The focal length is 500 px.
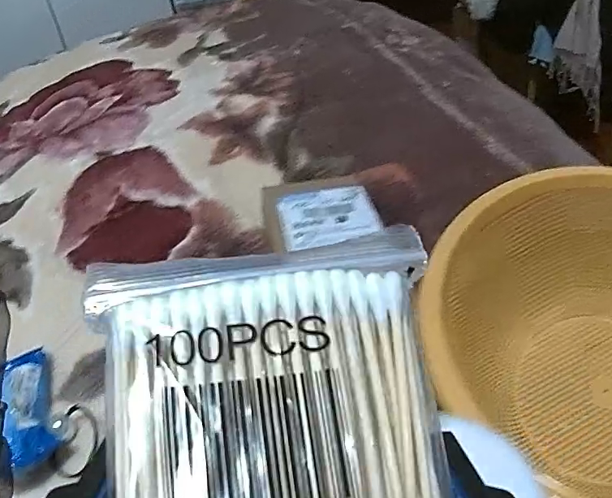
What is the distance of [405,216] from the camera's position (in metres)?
0.483

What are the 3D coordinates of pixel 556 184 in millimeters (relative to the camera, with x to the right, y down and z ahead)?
(190, -54, 346)

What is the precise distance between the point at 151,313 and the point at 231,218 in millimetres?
414

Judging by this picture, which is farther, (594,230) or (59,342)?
(59,342)

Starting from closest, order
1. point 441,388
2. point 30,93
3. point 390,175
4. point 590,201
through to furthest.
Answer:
point 441,388
point 590,201
point 390,175
point 30,93

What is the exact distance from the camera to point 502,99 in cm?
64.6

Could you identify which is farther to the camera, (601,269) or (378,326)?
(601,269)

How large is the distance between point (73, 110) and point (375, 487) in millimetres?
879

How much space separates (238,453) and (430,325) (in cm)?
20.8

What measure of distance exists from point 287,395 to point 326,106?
0.588 m

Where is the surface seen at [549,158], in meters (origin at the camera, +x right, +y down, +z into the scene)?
(0.276, -0.110, 0.517)

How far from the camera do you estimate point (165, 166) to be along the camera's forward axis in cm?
57.9

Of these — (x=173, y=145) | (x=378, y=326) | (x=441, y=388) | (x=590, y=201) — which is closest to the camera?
(x=378, y=326)

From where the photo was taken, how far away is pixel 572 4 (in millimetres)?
1199

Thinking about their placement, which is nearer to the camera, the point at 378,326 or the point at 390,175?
the point at 378,326

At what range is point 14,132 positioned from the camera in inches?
31.90

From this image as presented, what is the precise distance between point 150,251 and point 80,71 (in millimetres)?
680

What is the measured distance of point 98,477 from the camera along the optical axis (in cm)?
8.4

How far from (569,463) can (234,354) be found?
28.9cm

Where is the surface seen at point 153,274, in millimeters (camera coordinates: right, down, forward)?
(-36, 6, 115)

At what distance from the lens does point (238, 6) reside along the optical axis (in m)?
1.107

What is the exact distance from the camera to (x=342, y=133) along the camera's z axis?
59.2 cm

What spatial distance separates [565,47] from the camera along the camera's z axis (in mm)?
1269
